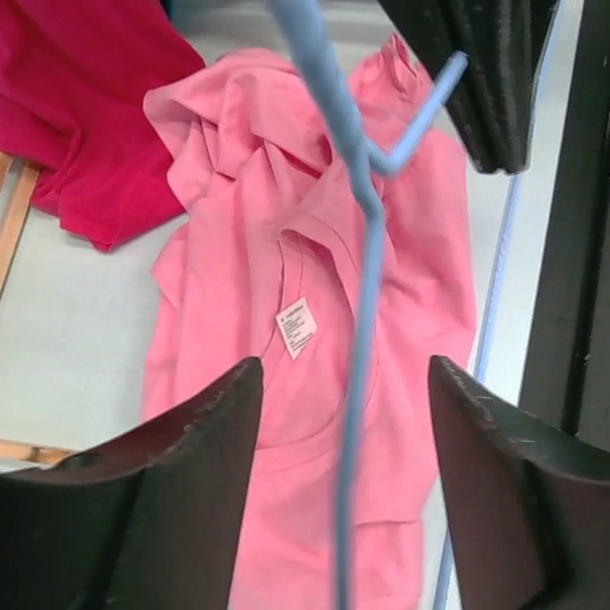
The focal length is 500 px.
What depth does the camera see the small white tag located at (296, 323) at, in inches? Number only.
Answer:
15.1
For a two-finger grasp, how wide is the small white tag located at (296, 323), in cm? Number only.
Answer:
2.8
